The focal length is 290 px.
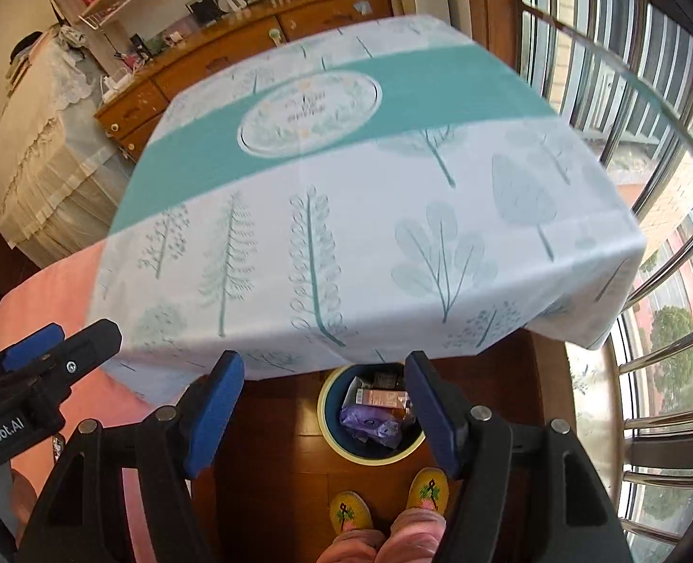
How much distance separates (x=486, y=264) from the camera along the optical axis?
19.8 cm

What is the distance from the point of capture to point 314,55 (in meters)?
0.44

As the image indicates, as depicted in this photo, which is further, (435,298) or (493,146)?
(493,146)

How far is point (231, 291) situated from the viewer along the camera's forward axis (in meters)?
0.24

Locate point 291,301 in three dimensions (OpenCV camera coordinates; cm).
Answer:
(-4.3, 1.6, 22.6)

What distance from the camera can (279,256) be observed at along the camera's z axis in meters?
0.25

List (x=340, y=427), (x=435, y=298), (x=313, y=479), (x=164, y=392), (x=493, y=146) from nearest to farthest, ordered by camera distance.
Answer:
1. (x=435, y=298)
2. (x=493, y=146)
3. (x=164, y=392)
4. (x=340, y=427)
5. (x=313, y=479)

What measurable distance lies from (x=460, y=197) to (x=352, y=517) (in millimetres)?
840

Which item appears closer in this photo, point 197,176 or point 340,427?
point 197,176

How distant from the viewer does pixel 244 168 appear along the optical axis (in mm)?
315

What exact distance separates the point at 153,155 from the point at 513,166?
58.2 centimetres

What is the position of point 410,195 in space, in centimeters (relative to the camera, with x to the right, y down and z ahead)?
(5.6, -7.4, 24.0)

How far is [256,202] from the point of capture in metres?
0.28

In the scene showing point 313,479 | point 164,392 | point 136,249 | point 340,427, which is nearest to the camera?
point 136,249

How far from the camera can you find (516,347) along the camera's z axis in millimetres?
767

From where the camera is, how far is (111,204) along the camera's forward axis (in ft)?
3.65

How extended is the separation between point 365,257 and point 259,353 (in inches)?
4.62

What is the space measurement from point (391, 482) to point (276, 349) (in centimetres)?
75.1

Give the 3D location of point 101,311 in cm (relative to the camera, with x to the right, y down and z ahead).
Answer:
(-32.7, 4.3, 28.8)

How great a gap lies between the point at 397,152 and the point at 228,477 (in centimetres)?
109.0

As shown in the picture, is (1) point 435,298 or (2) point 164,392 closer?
(1) point 435,298

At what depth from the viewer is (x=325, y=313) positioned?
21.5 centimetres

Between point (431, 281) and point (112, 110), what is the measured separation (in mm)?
1346
